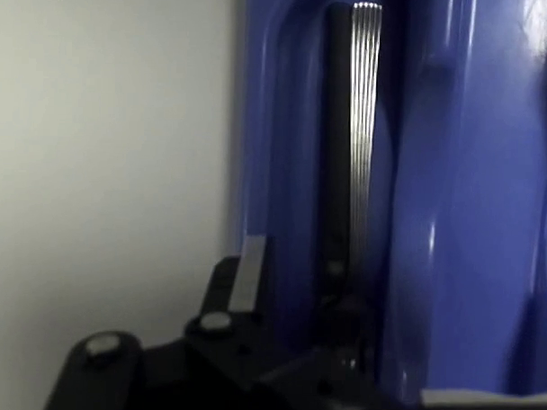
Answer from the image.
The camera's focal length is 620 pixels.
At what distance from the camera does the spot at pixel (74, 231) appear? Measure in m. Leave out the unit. 0.30
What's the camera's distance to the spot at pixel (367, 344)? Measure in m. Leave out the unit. 0.27
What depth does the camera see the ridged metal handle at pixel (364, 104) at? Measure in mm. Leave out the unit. 262
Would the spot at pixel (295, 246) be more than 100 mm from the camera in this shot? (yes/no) yes
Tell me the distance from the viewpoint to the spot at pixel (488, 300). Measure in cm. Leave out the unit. 28
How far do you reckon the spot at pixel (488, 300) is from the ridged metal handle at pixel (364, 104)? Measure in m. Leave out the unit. 0.11
